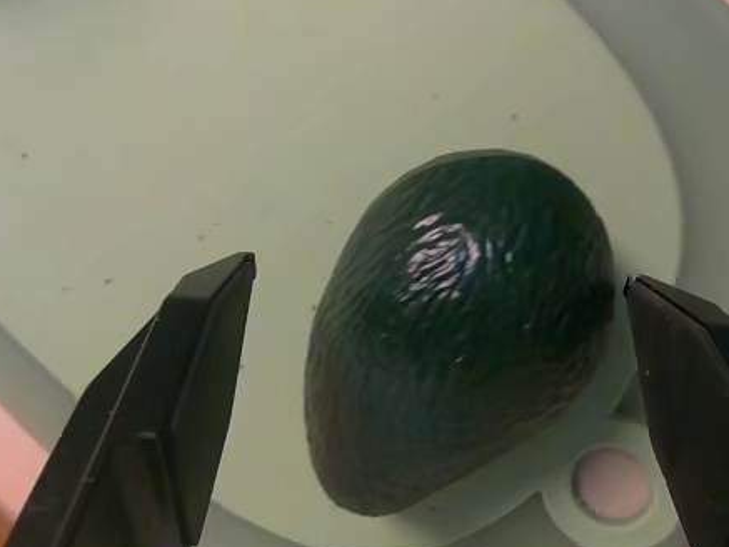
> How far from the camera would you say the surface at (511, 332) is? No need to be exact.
roughly 12 cm
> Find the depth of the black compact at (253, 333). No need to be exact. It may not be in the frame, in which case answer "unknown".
unknown
